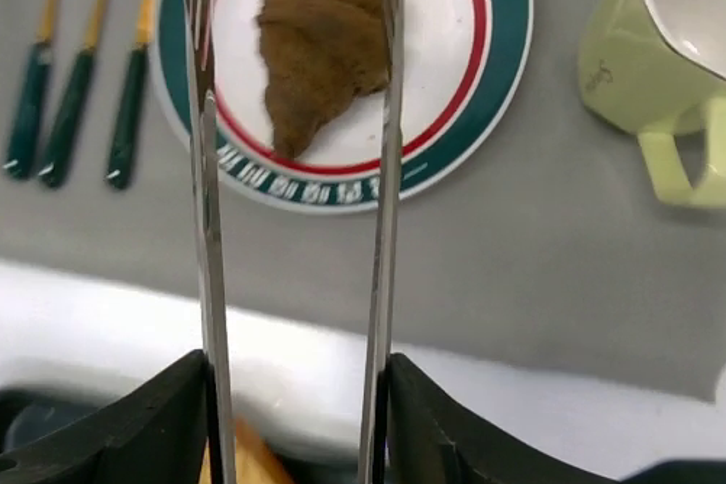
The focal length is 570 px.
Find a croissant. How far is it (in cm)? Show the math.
Pixel: (320, 21)
Opposite edges: (264, 58), (384, 49)
Span in the image = sqrt((384 - 264)**2 + (58 - 49)**2) = 120 px
True span ~ 6.0 cm
Distance from the camera = focal length * true span / span in the image = 570 * 6.0 / 120 = 28.5 cm
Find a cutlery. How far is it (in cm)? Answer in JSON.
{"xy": [60, 151], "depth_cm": 33.8}
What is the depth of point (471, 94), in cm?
29.6
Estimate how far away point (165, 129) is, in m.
0.332
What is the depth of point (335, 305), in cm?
31.6
